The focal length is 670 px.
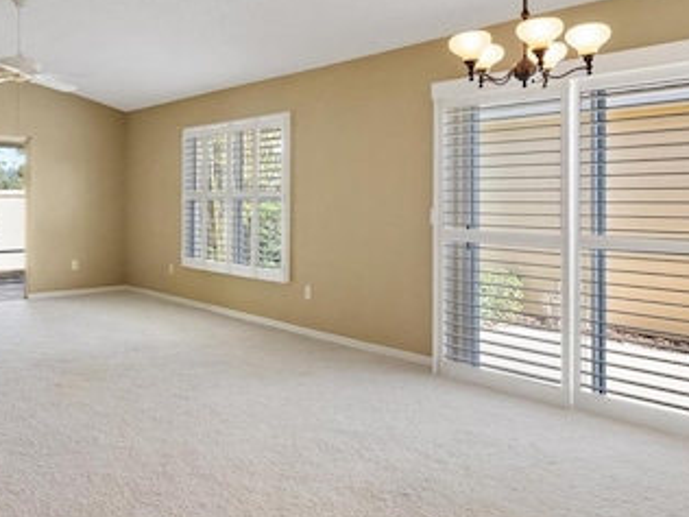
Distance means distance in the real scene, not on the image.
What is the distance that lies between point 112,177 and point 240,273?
2974mm

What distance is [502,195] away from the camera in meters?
4.70

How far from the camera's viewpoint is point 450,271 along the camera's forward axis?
5.04 metres

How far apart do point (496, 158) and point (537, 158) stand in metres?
0.32

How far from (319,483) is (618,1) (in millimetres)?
3248

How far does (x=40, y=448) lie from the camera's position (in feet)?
11.3

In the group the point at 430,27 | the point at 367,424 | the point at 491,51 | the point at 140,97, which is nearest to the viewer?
the point at 491,51

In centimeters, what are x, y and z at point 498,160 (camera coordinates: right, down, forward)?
(106, -70, 468)

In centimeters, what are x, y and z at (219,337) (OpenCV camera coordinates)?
(-118, 71, 618)

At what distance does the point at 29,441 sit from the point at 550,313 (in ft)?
10.6

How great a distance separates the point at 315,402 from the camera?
4332mm

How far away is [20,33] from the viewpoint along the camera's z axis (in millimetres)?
6176

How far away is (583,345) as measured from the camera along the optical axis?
170 inches

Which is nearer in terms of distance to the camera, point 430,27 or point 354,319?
point 430,27

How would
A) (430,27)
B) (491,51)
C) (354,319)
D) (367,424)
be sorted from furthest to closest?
(354,319)
(430,27)
(367,424)
(491,51)

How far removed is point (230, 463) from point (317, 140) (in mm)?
3482

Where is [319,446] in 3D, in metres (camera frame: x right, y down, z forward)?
(-0.14, 0.98, 3.61)

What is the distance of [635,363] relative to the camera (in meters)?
4.22

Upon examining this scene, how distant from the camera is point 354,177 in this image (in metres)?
5.77

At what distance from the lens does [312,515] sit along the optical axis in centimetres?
284

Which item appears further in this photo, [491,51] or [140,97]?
[140,97]

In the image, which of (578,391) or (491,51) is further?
(578,391)

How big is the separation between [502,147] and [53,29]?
4.27 meters
